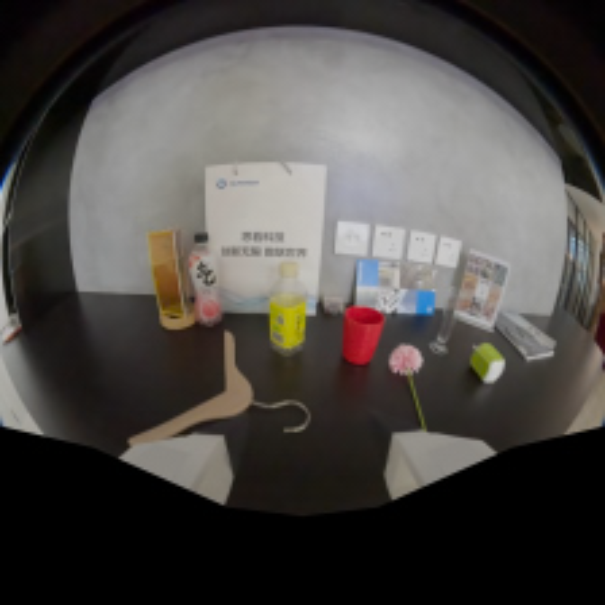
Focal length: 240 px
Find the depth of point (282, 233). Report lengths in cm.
~48.5 cm
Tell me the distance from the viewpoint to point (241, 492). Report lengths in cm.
~19.3 cm
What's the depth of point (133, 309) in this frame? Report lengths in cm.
~55.0 cm
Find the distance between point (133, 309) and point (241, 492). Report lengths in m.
~0.583 m
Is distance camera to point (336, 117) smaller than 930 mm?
Yes
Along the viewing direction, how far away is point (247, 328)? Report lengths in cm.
~51.3 cm
